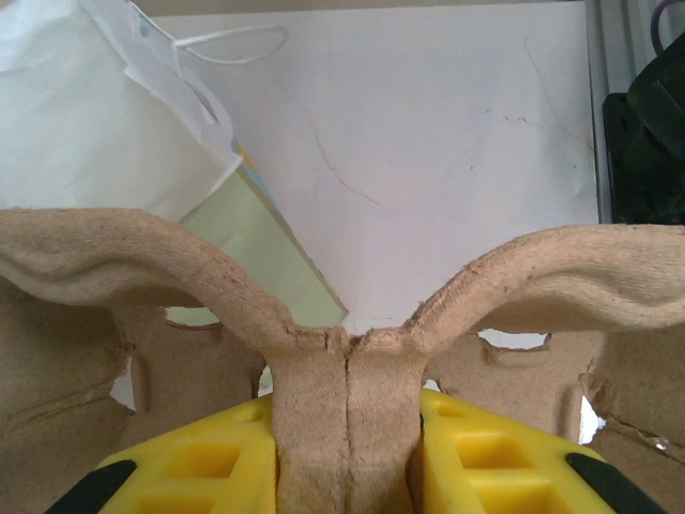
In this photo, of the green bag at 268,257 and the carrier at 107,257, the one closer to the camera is the carrier.
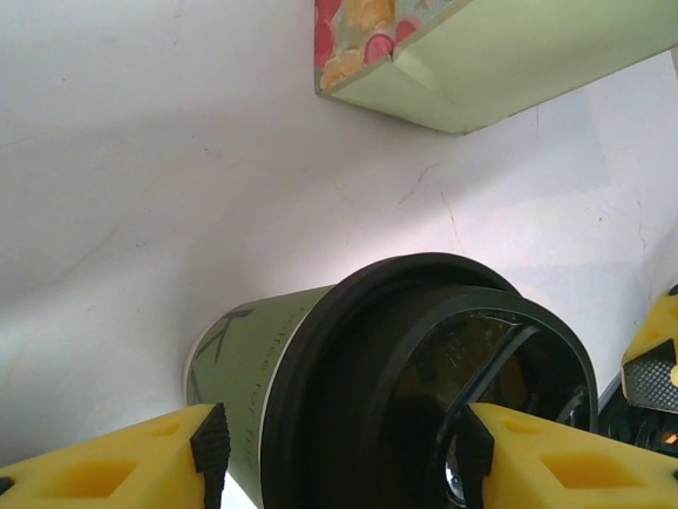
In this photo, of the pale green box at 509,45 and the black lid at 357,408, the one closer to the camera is the black lid.
